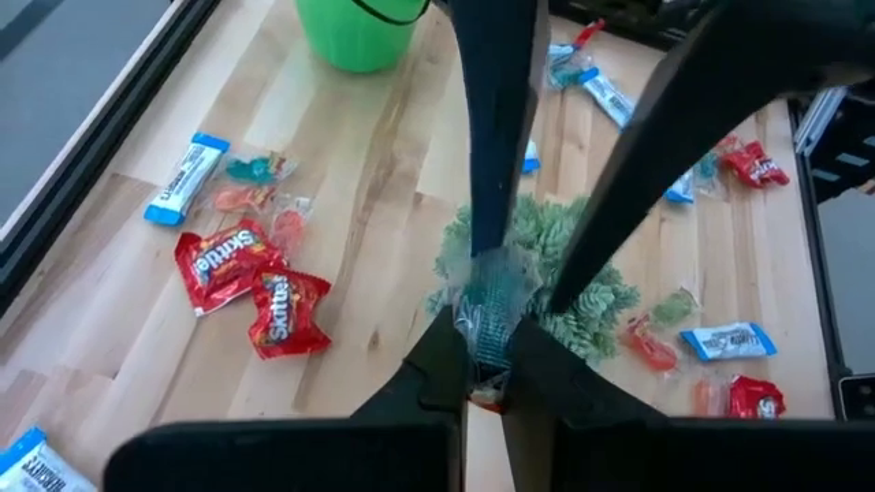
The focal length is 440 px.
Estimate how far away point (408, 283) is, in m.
0.403
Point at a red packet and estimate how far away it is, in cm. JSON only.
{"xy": [290, 291], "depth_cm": 35.2}
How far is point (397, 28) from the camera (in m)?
0.421
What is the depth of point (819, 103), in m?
0.553
